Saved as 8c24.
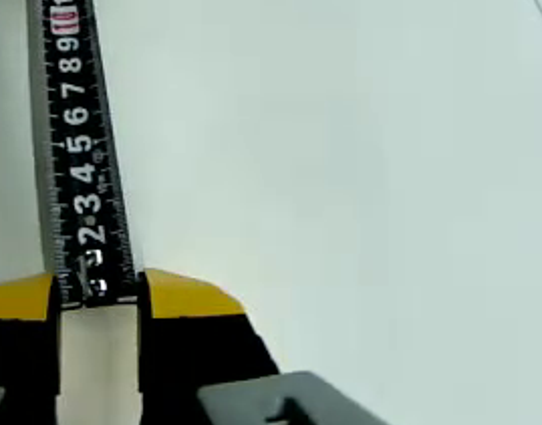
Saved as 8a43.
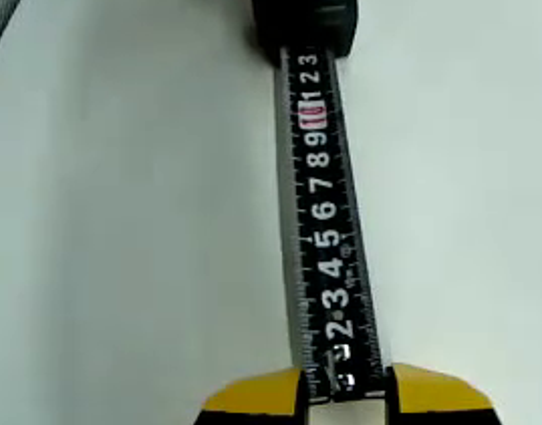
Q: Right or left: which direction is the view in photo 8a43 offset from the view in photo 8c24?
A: left
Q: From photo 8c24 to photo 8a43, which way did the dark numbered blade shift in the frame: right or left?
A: right
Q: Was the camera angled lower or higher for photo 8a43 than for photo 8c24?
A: higher
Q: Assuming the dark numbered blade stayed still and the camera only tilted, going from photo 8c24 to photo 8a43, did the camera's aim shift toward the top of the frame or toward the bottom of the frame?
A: toward the top of the frame
